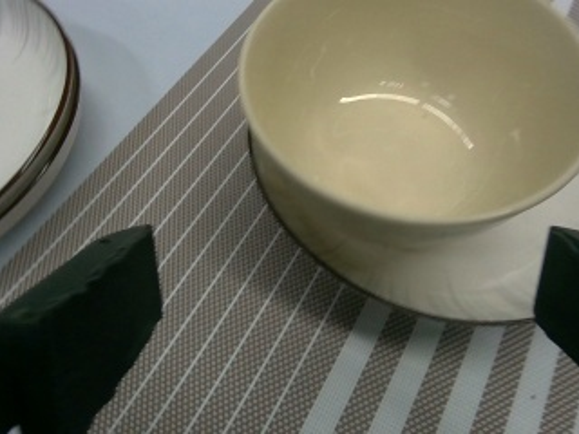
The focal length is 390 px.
Distance between the cream bowl at [420, 116] and the brown-and-white striped placemat at [227, 299] please
No need to be exact. Write numbers in words.
Five inches
So is the brown-and-white striped placemat at [227, 299] further from the camera than 9 inches, would you say?
No
How far is the spot at [456, 254] located from the spot at [411, 308]? No need to be exact. Write numbers in words.
Two inches
